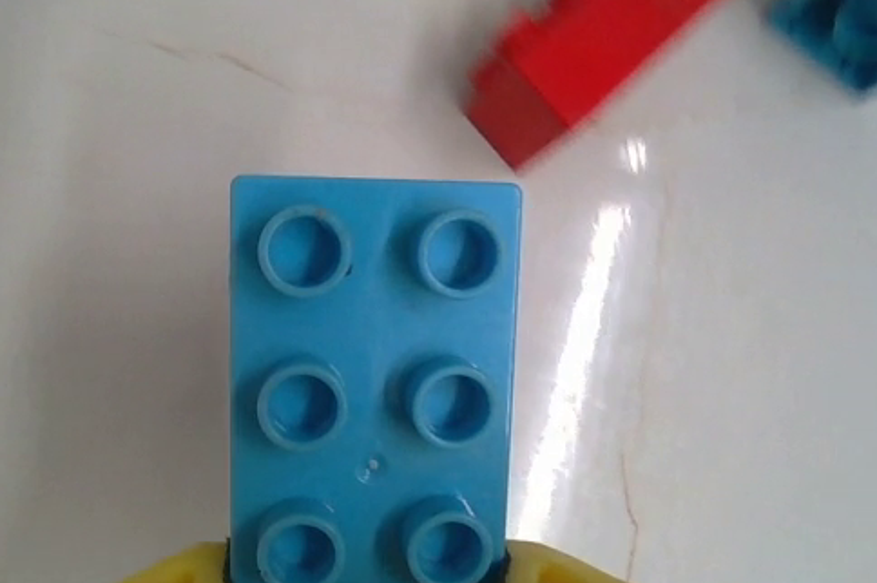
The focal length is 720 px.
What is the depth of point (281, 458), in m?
0.077
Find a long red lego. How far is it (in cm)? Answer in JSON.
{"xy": [615, 11], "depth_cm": 13.4}
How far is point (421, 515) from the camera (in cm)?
7.7
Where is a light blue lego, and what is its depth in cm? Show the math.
Location: (374, 286)
Endpoints: (232, 452), (507, 458)
Size in pixels = √((507 − 232)² + (458 − 452)²) = 275 px
Actual size ≈ 3.0 cm
Distance = focal length × actual size ÷ size in pixels = 720 × 3.0 ÷ 275 = 7.9 cm
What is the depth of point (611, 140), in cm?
16.4
